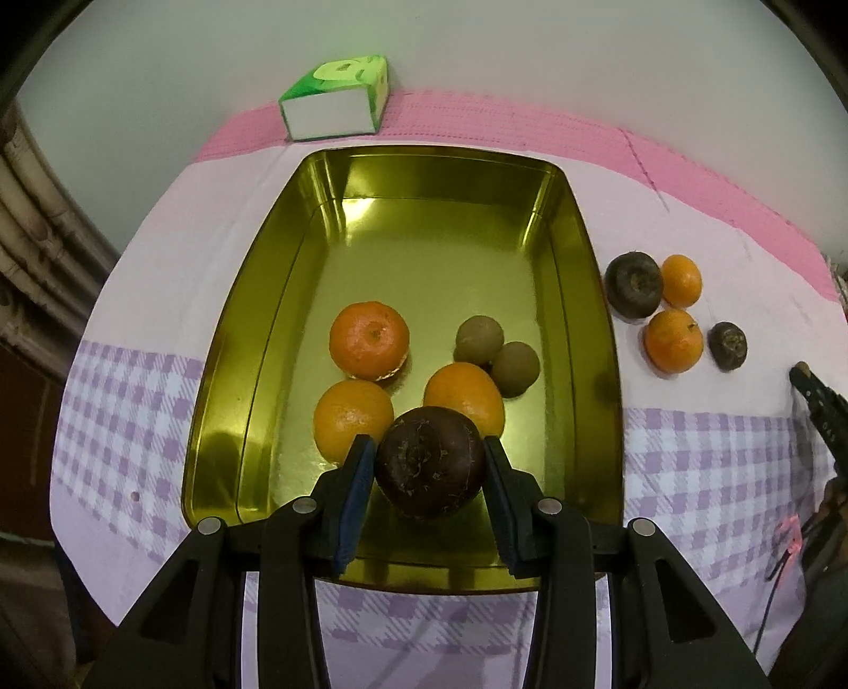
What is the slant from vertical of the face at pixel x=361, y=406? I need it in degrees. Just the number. 72
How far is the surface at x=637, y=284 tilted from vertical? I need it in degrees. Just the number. 57
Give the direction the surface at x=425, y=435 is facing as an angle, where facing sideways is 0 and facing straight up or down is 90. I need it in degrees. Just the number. 67
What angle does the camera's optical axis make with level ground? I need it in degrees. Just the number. 64
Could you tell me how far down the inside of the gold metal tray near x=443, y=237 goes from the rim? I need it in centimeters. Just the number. 4
